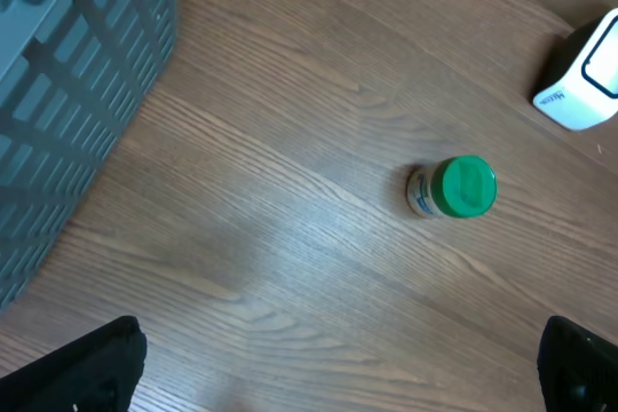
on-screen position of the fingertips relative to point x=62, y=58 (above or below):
Below.
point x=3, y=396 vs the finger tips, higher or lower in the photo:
Lower.
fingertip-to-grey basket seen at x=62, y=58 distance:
199 mm.
